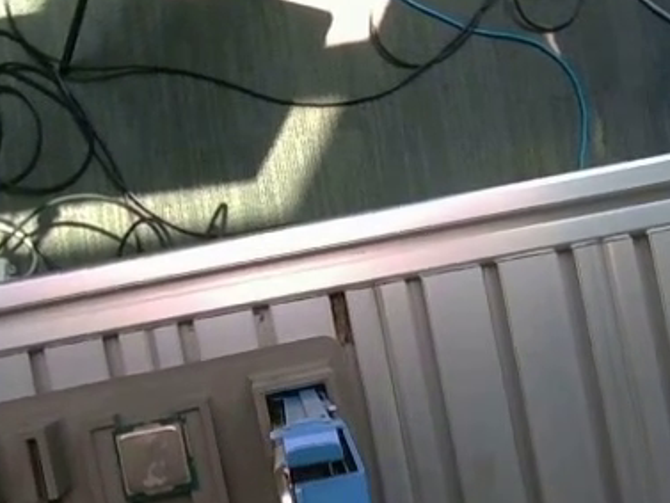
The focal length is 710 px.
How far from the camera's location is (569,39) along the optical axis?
4.140 ft

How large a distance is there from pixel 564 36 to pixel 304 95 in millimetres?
451

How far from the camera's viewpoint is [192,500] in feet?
1.112

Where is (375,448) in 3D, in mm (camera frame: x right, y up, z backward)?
(21, -101, -359)

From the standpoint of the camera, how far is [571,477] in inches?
14.42

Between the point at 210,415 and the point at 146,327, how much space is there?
0.188 feet

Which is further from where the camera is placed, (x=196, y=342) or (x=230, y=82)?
(x=230, y=82)

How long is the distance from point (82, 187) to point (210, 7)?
1.244 feet

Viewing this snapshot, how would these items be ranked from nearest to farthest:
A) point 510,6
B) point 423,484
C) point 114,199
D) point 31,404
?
point 31,404 → point 423,484 → point 114,199 → point 510,6

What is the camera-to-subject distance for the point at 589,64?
4.140ft

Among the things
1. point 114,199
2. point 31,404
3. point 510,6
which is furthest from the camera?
point 510,6

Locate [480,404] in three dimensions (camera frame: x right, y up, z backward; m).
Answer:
(0.074, -0.079, -0.365)

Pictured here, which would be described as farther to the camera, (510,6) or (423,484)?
(510,6)

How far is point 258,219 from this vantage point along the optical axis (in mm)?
1197

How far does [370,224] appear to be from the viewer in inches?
14.47

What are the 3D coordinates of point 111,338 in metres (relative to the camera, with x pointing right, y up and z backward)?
(-0.117, -0.045, -0.355)

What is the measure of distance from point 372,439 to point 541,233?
137 millimetres

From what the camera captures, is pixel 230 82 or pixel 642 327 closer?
pixel 642 327

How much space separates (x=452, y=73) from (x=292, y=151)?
30.2 centimetres

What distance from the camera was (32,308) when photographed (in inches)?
13.78

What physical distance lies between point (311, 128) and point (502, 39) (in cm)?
35.7

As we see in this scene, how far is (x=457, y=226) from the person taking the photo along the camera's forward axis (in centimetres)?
37.4

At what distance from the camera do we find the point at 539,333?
14.62 inches
